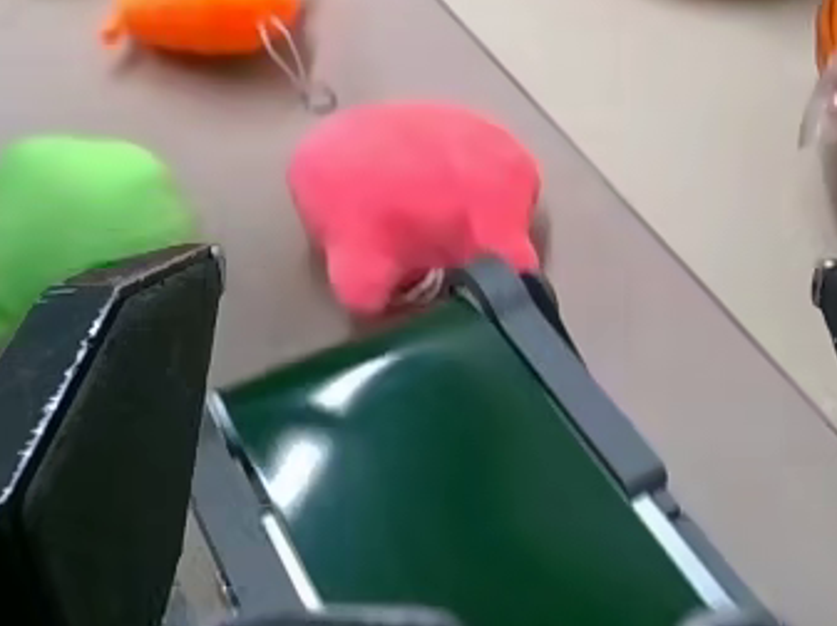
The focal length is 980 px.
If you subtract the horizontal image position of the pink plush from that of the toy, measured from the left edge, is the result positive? No
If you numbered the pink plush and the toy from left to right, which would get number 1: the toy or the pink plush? The toy
